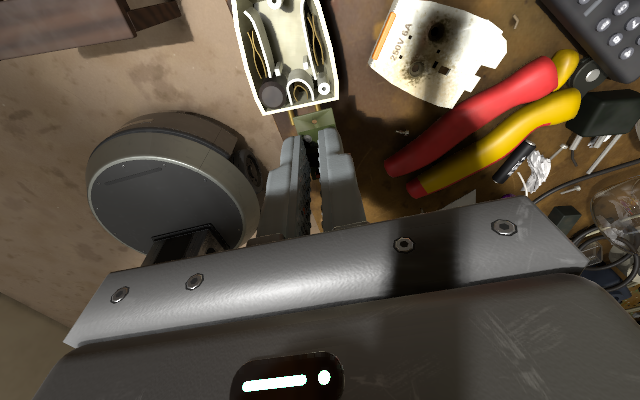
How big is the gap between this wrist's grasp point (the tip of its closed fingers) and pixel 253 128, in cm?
87.9

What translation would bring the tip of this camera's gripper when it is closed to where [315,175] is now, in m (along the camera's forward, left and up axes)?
(0.013, -0.001, -0.014)

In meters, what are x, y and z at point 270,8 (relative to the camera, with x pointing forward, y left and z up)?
(0.154, 0.028, 0.108)

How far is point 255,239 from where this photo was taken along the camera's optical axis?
86 mm

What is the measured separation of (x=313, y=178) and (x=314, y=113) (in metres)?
0.04

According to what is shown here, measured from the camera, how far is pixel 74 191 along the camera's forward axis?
111.9 cm

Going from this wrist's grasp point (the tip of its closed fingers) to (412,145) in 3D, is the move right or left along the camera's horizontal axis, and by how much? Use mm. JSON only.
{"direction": "right", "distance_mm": 73}

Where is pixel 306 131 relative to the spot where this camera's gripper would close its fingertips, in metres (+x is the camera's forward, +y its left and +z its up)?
(-0.005, 0.004, 0.008)

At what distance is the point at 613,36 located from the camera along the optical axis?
14.9cm

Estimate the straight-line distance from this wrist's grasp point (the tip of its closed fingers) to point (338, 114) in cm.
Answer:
6.0

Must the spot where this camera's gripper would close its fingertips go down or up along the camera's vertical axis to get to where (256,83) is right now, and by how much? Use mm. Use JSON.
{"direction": "up", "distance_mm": 41}

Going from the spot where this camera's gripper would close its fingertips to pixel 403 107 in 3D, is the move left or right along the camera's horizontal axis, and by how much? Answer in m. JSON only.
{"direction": "right", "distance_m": 0.063}

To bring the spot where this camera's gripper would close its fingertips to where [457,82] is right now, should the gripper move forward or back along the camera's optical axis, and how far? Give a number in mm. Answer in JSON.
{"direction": "forward", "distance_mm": 25}

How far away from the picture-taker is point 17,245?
1.31 meters

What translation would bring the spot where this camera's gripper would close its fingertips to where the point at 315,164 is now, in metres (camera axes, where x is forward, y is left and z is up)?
(0.000, -0.001, -0.009)

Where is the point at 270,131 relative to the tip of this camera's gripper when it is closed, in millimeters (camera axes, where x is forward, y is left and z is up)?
(826, 174, 217)

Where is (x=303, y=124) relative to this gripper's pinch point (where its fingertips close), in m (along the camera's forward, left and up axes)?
(-0.008, 0.005, 0.011)

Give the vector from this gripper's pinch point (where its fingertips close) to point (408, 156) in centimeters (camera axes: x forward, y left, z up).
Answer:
(5.5, -7.0, 0.4)
